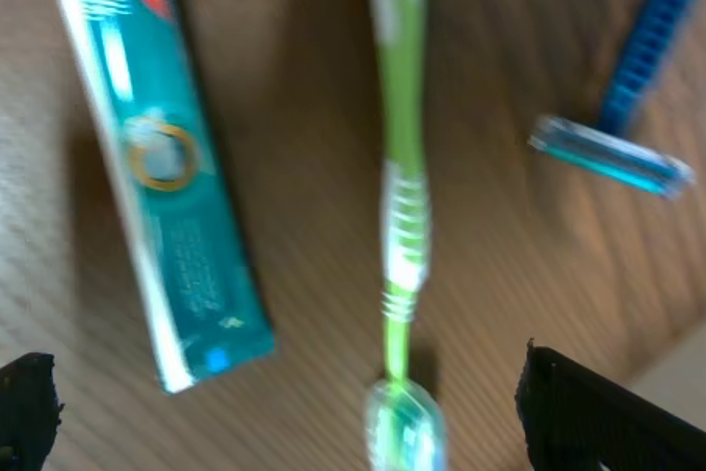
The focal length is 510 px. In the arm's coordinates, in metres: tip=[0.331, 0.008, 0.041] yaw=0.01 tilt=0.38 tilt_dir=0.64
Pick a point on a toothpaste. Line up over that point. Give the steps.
Toothpaste: pixel (206, 322)
Going straight down, the gripper lands at: (228, 292)
Offset right in the image ~ -0.005 m
Offset up in the image ~ -0.009 m
Image right, in the arm's axes = (cos(yaw), sin(yaw)) = (cos(0.01), sin(0.01)) = (1.000, 0.010)
Image up, in the arm's axes = (-sin(yaw), cos(yaw)) = (-0.010, 1.000)
Move = offset right * image right + offset up * image up = -0.005 * (1.000, 0.010) + (-0.009) * (-0.010, 1.000) = (-0.005, -0.009) m
Goal = tip + move = (0.331, 0.008) + (-0.005, -0.009) = (0.326, -0.001) m
Length of the move = sqrt((-0.005)**2 + (-0.009)**2) = 0.010 m
Already lined up (within 0.02 m)? 0.010 < 0.02, so yes
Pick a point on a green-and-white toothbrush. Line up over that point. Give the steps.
Green-and-white toothbrush: pixel (407, 434)
Going straight down, the gripper lands at: (228, 292)
Offset right in the image ~ 0.053 m
Offset up in the image ~ -0.050 m
Image right, in the arm's axes = (cos(yaw), sin(yaw)) = (cos(0.01), sin(0.01)) = (1.000, 0.010)
Image up, in the arm's axes = (-sin(yaw), cos(yaw)) = (-0.010, 1.000)
Move = offset right * image right + offset up * image up = 0.053 * (1.000, 0.010) + (-0.050) * (-0.010, 1.000) = (0.053, -0.049) m
Goal = tip + move = (0.331, 0.008) + (0.053, -0.049) = (0.384, -0.041) m
Length of the move = sqrt(0.053**2 + (-0.049)**2) = 0.072 m
Already lined up (within 0.02 m)? 0.072 >= 0.02, so no
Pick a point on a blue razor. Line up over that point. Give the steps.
Blue razor: pixel (597, 150)
Going straight down, the gripper lands at: (228, 292)
Offset right in the image ~ 0.114 m
Offset up in the image ~ 0.034 m
Image right, in the arm's axes = (cos(yaw), sin(yaw)) = (cos(0.01), sin(0.01)) = (1.000, 0.010)
Image up, in the arm's axes = (-sin(yaw), cos(yaw)) = (-0.010, 1.000)
Move = offset right * image right + offset up * image up = 0.114 * (1.000, 0.010) + 0.034 * (-0.010, 1.000) = (0.114, 0.035) m
Goal = tip + move = (0.331, 0.008) + (0.114, 0.035) = (0.445, 0.043) m
Length of the move = sqrt(0.114**2 + 0.035**2) = 0.119 m
Already lined up (within 0.02 m)? 0.119 >= 0.02, so no
